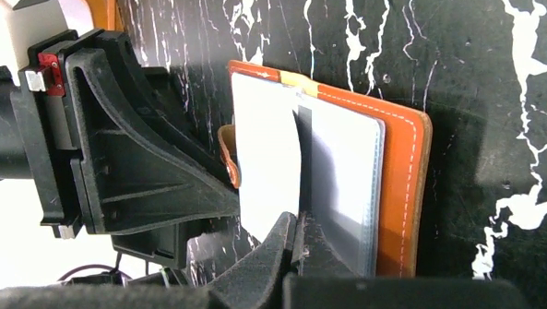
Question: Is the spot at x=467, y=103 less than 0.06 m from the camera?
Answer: no

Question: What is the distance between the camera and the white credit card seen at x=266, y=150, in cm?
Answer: 19.8 cm

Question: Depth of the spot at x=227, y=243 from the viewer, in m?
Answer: 0.329 m

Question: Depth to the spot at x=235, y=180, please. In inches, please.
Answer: 9.2 in

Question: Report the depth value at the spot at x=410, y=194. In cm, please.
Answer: 11.5 cm

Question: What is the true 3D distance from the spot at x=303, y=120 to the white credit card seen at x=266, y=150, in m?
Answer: 0.040 m

